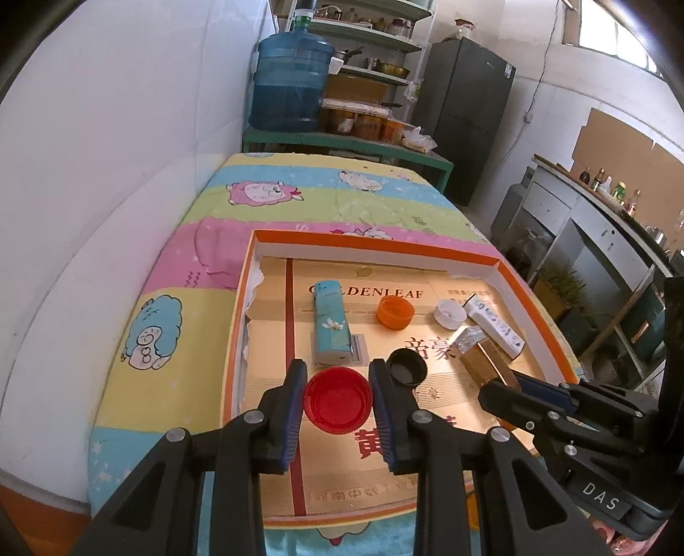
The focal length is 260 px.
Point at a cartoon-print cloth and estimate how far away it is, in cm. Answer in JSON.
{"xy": [165, 381], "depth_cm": 14.4}
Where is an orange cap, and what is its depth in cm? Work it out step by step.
Location: (395, 313)
Edges: (379, 304), (410, 320)
Apparent size = sqrt((410 - 379)^2 + (320 - 304)^2) = 35 px
Real size ≈ 2.9 cm
Distance = focal length * real size / apparent size = 260 * 2.9 / 35 = 21.5 cm
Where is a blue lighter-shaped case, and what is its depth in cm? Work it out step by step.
Location: (333, 336)
Edges: (315, 322), (347, 322)
Apparent size = 347 - 315 = 32 px
Real size ≈ 2.2 cm
Distance = focal length * real size / apparent size = 260 * 2.2 / 32 = 17.9 cm
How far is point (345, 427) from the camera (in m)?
0.10
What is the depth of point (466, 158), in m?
1.73
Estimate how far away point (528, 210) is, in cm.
111.2
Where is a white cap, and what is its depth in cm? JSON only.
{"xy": [449, 313], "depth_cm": 22.3}
